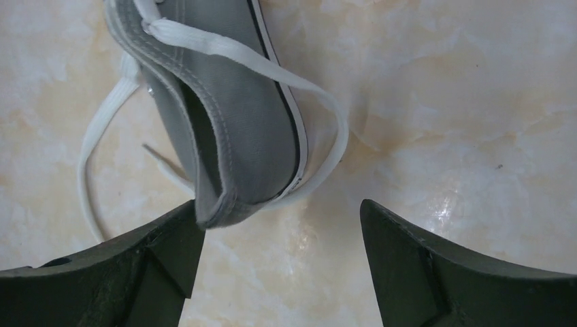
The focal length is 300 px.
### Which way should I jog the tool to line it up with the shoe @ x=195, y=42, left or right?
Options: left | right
left

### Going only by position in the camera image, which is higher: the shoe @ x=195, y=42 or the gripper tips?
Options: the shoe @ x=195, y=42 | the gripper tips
the shoe @ x=195, y=42

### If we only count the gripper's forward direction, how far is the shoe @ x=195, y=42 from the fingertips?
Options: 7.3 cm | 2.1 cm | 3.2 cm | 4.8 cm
3.2 cm

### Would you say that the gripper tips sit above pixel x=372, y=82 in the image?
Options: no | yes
no

